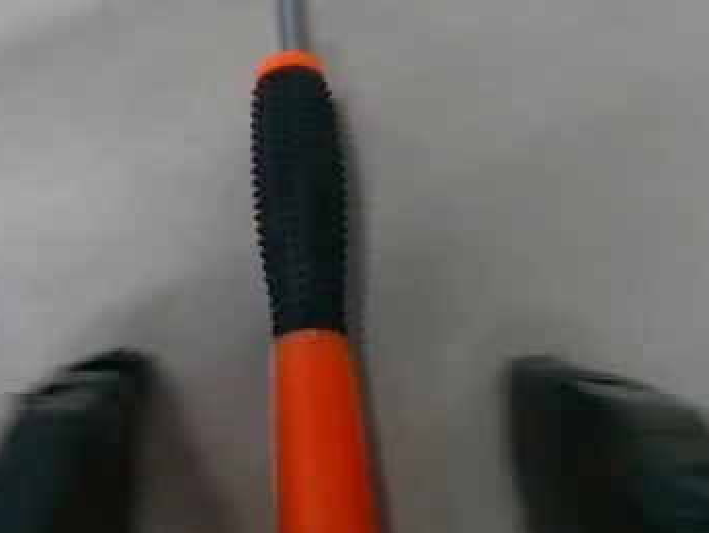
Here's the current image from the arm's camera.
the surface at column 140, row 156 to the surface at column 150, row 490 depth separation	2.4 cm
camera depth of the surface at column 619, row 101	13.2 cm
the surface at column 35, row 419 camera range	7.6 cm
